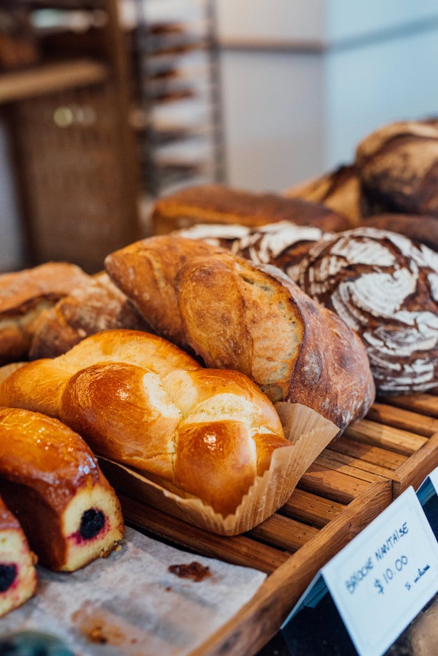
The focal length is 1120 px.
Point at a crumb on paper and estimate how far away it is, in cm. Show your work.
Position in the image: (191, 571)
Opposite edges: (167, 568), (210, 573)
Size in the image = √((210 − 167)² + (573 − 568)²) = 43 px
Physical size ≈ 3.3 cm
Distance = focal length × physical size ÷ size in the image = 1120 × 3.3 ÷ 43 = 86.0 cm
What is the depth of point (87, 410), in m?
0.915
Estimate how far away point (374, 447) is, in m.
1.028
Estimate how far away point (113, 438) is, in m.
0.908
